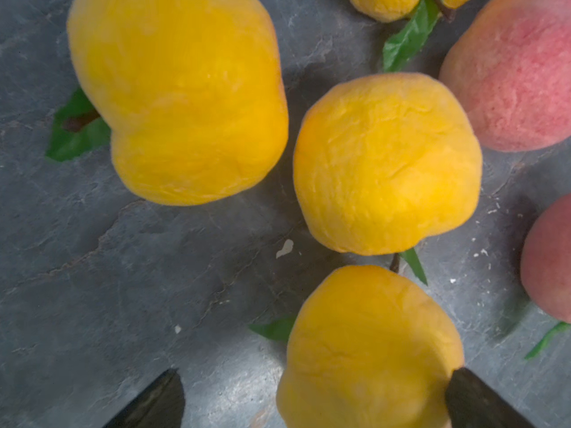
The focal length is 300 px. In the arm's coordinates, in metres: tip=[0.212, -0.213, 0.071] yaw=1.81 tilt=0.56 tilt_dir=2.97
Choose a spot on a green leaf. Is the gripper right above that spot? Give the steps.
Green leaf: at (543, 342)
Where the gripper would land: (283, 318)
Offset right in the image ≈ 0.163 m
Offset up in the image ≈ -0.023 m
Image right, in the arm's axes = (cos(yaw), sin(yaw)) = (cos(1.81), sin(1.81)) = (-0.237, 0.972)
Image up, in the arm's axes = (-sin(yaw), cos(yaw)) = (-0.972, -0.237)
Move = offset right × image right + offset up × image up = 0.163 × (-0.237, 0.972) + (-0.023) × (-0.972, -0.237) = (-0.016, 0.164) m
New position = tip + move = (0.212, -0.213) + (-0.016, 0.164) = (0.196, -0.049) m
Length of the move = √((-0.016)² + 0.164²) = 0.165 m
Lined up (within 0.02 m)? 0.165 ≥ 0.02, so no
